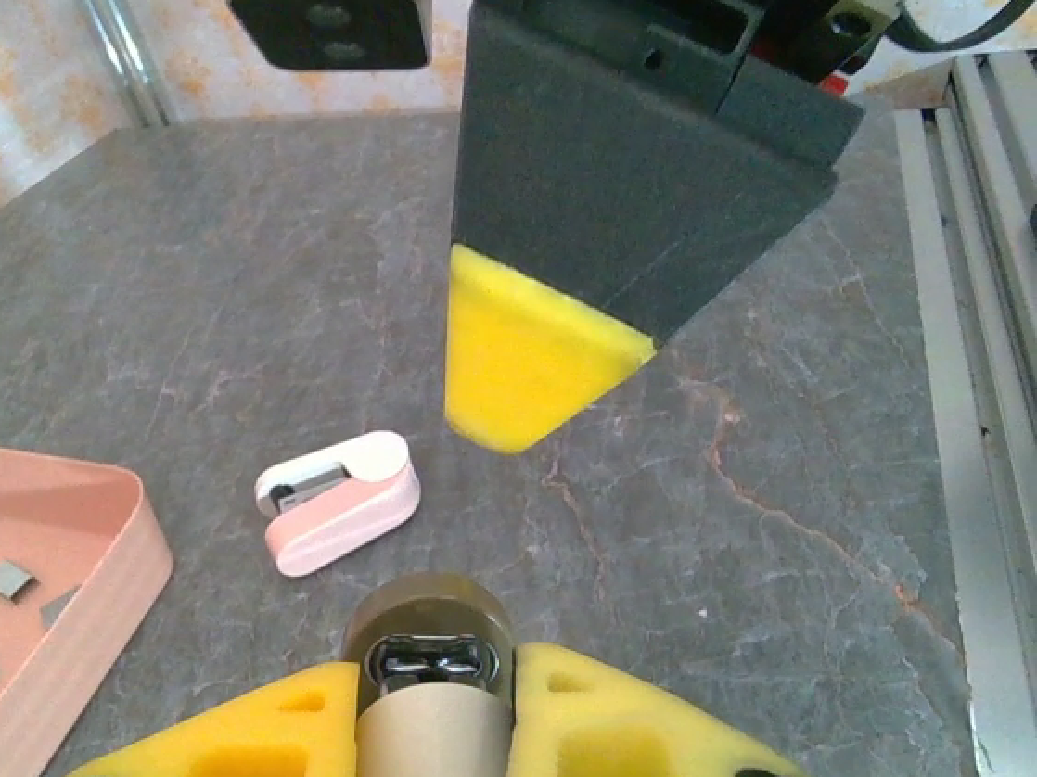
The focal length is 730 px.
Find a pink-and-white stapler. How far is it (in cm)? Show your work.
Position in the image: (334, 497)
Opposite edges: (267, 528), (416, 476)
Span in pixels = sqrt((416 - 267)^2 + (528 - 476)^2) = 158 px
Actual span: about 6.1 cm
Depth = focal length * actual span / span in pixels = 730 * 6.1 / 158 = 28.2 cm
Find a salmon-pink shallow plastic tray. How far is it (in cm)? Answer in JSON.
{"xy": [75, 522], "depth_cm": 32.2}
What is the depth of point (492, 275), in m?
0.109
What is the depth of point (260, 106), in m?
0.748
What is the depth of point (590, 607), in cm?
25.6
